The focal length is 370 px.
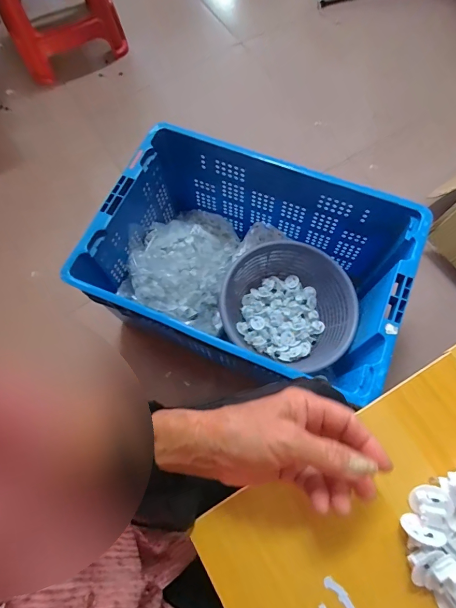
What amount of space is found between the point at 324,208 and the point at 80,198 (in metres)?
0.960

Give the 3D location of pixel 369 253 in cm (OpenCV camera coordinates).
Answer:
(33.3, -11.9, 88.0)

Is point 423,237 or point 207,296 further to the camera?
point 207,296

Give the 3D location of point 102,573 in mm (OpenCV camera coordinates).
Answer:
(-119, 256, 354)

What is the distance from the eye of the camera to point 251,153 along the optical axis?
0.754 m

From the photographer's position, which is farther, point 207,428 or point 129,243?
point 129,243

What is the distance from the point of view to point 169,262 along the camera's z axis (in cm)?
81.1

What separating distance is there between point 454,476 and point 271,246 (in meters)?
0.604

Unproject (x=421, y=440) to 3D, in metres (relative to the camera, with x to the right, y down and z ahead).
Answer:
(0.180, 0.128, 0.347)

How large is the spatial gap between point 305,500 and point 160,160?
2.370ft

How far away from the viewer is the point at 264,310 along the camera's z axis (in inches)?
34.57

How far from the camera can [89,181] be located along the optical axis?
140.9cm

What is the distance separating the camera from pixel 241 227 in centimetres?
100.3

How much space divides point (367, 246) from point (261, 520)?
69.2 cm

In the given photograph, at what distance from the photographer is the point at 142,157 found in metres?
0.764

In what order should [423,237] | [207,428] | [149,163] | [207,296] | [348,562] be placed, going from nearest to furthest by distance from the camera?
[207,428], [348,562], [423,237], [149,163], [207,296]

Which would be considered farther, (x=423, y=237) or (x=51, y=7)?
(x=51, y=7)

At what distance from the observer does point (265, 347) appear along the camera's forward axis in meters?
0.847

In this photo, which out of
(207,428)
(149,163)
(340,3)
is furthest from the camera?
(340,3)

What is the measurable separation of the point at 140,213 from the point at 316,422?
65.1cm

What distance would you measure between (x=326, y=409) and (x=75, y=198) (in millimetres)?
1314

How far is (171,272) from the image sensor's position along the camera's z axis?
79.8cm

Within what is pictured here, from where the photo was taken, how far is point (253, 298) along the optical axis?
87.6 centimetres
